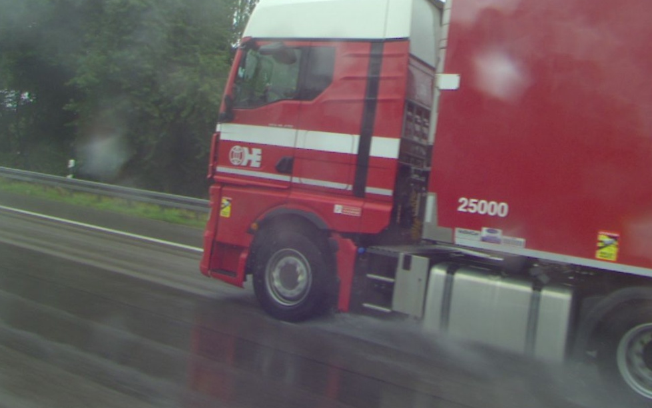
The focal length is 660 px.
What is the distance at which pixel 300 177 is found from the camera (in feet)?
23.5

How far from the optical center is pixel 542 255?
18.9 feet

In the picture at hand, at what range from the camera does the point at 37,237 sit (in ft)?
37.0

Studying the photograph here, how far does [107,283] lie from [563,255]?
16.8 ft

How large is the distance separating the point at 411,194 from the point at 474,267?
95cm

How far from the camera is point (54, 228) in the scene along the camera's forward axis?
13.0 metres

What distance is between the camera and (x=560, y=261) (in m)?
5.67

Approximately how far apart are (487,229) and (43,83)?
114ft

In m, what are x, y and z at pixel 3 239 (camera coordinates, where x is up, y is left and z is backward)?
(-0.53, 5.12, -10.36)

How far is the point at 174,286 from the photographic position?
8.17 meters

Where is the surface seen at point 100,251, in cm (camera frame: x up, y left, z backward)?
(-72, 362, -1055)

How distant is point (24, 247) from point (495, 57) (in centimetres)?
727

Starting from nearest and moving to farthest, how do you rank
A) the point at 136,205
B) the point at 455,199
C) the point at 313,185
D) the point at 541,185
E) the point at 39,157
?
the point at 541,185, the point at 455,199, the point at 313,185, the point at 136,205, the point at 39,157

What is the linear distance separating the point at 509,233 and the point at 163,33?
923 inches

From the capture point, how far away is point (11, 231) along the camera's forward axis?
11517mm

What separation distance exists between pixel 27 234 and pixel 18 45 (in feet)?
75.8

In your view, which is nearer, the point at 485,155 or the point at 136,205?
the point at 485,155

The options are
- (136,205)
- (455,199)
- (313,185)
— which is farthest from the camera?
(136,205)

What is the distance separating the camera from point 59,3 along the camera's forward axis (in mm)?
30035

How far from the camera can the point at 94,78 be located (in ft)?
88.3

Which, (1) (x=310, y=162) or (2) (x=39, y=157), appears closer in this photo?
(1) (x=310, y=162)

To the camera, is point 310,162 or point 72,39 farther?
point 72,39

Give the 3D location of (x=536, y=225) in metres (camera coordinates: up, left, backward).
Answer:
(-0.18, -1.86, -5.84)
